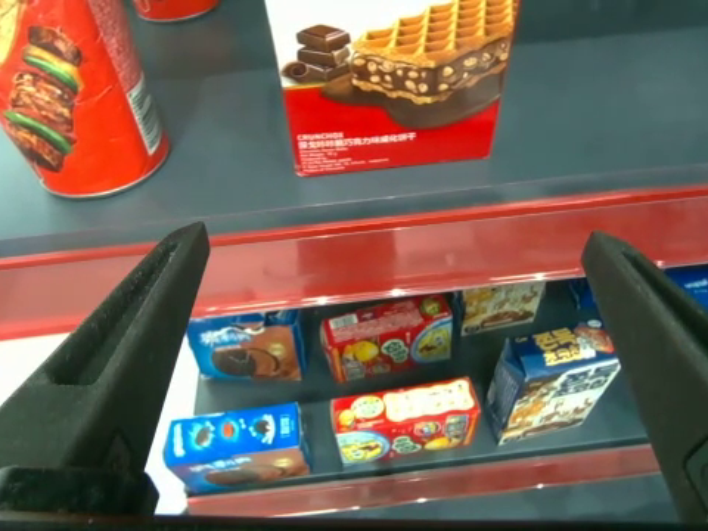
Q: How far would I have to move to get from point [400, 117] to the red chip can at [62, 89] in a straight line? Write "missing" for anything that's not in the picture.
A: 137 millimetres.
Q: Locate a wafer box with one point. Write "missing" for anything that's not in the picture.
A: [396, 74]
